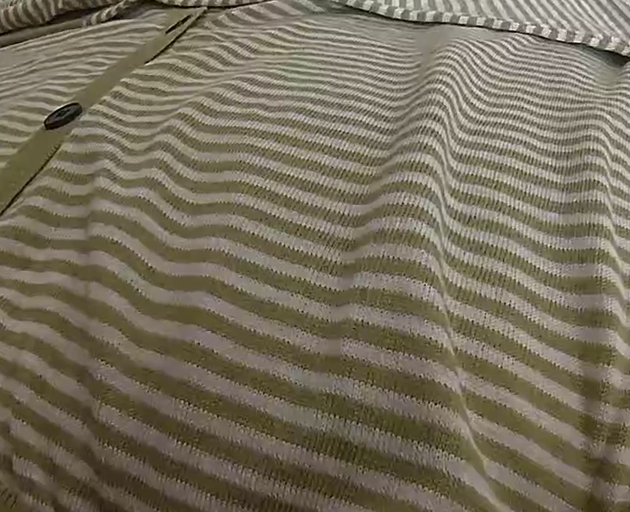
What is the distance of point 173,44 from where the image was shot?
0.651ft

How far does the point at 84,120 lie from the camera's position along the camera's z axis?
153 millimetres

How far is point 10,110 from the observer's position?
175mm

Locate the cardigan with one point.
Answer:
[325, 270]

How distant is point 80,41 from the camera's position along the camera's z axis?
0.739 feet

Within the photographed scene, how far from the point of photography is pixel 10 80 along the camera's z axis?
20.7 centimetres

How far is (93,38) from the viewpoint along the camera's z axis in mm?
225

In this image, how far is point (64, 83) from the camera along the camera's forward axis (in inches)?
7.20

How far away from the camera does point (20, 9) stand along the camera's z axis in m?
0.294
